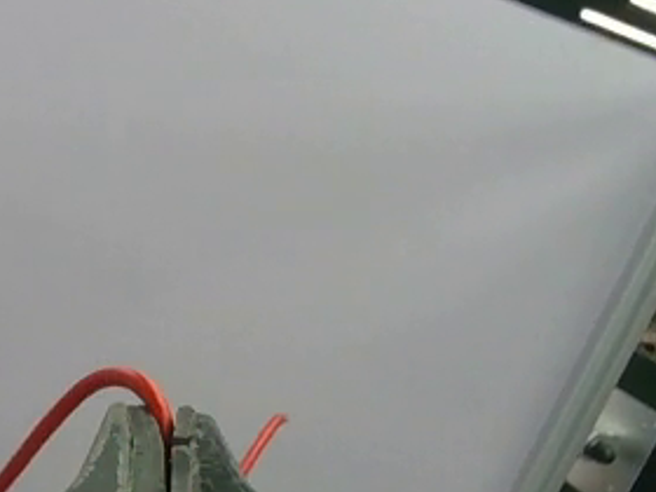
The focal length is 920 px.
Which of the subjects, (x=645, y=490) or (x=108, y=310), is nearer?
(x=108, y=310)

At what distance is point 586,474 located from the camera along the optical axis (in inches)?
40.19

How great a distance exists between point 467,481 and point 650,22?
479.1 centimetres

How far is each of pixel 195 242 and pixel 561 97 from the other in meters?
0.34

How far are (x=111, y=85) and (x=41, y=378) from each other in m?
0.28

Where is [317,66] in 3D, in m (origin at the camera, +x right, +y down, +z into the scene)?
(-0.011, -0.154, 0.816)

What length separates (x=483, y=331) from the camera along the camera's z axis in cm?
85.1

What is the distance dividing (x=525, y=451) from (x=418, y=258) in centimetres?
20.5

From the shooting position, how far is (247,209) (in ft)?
2.72

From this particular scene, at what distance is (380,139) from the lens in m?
0.83

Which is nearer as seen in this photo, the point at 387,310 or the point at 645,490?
the point at 387,310

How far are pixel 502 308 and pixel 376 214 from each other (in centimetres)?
14.0

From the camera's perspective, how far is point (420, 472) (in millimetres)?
865

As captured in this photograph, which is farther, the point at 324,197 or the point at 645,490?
the point at 645,490

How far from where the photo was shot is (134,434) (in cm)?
12.0

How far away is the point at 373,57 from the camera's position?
81.7 cm

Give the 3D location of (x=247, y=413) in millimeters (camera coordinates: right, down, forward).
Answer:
(-76, 157, 852)

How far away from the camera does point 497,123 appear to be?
82.9cm

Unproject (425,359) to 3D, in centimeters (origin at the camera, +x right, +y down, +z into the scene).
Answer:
(8.6, 10.4, 85.2)

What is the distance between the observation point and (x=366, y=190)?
2.727 feet

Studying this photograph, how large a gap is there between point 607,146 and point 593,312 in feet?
0.47
